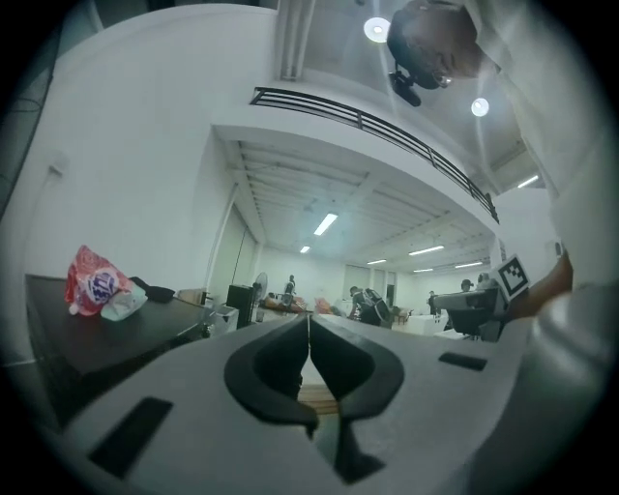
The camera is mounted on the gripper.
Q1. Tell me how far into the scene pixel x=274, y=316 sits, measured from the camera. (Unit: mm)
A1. Roughly 4793 millimetres.

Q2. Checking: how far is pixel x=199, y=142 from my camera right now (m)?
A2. I'd estimate 1.036 metres.

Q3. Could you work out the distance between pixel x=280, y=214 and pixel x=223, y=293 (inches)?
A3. It comes to 95.0 inches.

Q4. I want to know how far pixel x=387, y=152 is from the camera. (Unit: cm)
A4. Its depth is about 142.5 centimetres.

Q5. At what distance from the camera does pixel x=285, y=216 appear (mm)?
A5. Its depth is about 3786 millimetres.

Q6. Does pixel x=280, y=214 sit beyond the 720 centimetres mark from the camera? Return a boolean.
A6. false

